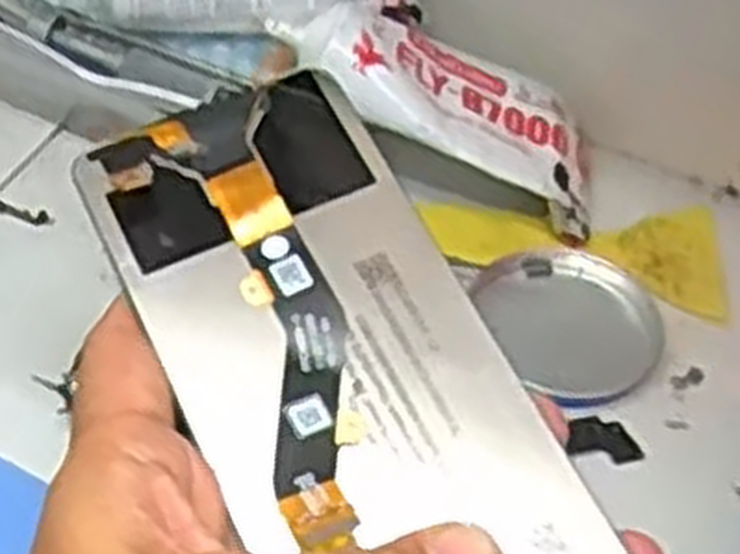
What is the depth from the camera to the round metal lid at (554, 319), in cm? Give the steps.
Opposite edges: (529, 250), (621, 397)
Real size across the view ≈ 5.9 cm
Size in the image = √((621 - 529)² + (397 - 250)²) = 173 px
Focal length ≈ 1310 px
Distance from the camera = focal length × real size / size in the image = 1310 × 5.9 / 173 = 44.7 cm
